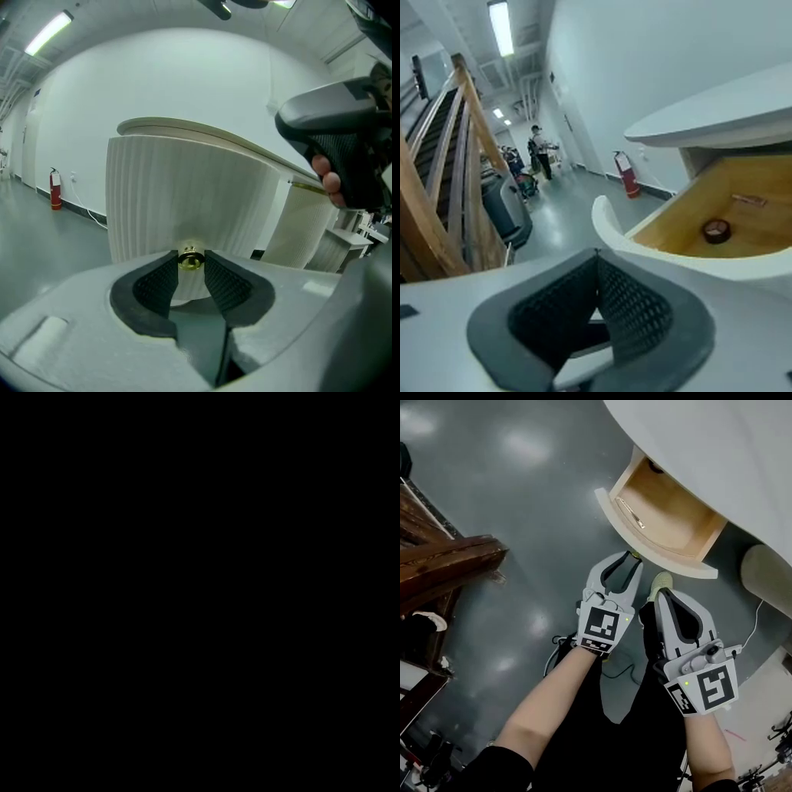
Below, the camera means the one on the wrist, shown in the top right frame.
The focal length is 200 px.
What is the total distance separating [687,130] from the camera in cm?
16.3

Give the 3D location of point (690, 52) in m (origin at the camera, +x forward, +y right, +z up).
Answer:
(0.674, 0.412, 0.601)

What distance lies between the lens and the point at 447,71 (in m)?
4.221

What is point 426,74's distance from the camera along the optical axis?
3.367m

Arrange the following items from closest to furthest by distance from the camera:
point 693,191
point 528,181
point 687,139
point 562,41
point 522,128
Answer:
point 687,139, point 693,191, point 562,41, point 528,181, point 522,128

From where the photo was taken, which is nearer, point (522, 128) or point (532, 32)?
point (532, 32)

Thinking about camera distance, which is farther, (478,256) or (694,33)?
(478,256)

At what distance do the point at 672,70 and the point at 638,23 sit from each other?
0.329 m

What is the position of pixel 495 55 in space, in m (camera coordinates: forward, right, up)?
(2.437, -1.579, 2.066)

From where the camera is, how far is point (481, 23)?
1.690 m

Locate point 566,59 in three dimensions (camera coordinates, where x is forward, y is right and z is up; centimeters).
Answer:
(194.2, -35.3, 152.4)

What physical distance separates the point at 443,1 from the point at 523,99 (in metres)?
2.594

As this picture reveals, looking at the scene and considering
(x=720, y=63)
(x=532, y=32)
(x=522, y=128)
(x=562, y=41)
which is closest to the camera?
(x=720, y=63)

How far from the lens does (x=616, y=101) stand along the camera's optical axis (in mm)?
1490

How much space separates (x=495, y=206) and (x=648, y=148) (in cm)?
136.5

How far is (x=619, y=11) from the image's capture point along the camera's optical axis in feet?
2.805

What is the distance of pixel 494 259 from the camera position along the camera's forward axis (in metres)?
1.302

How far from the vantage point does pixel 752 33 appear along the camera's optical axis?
0.413 m

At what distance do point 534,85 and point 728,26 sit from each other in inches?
152.80

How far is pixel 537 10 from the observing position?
1.862 metres

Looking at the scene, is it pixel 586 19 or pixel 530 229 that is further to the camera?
pixel 530 229

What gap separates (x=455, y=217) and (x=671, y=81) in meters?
1.249

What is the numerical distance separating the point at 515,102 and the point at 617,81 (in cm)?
324.4
